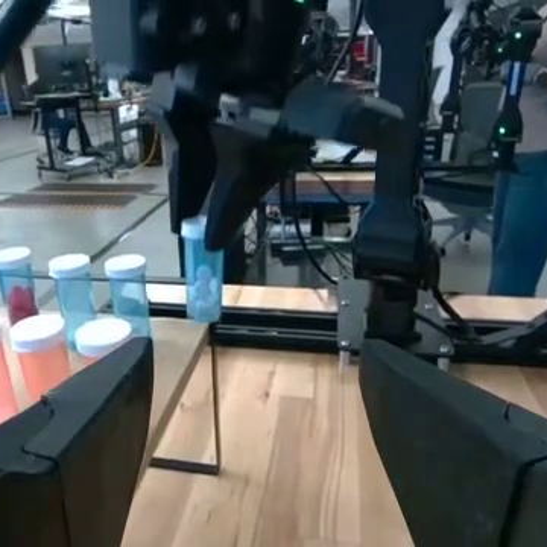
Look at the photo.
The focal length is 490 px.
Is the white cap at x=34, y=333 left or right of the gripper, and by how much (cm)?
Something like 10.2 cm left.

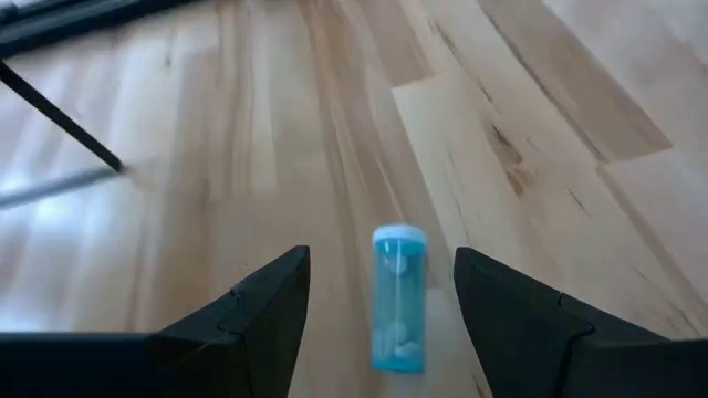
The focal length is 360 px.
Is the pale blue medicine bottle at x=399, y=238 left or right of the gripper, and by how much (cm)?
Something like 1.0 cm right.

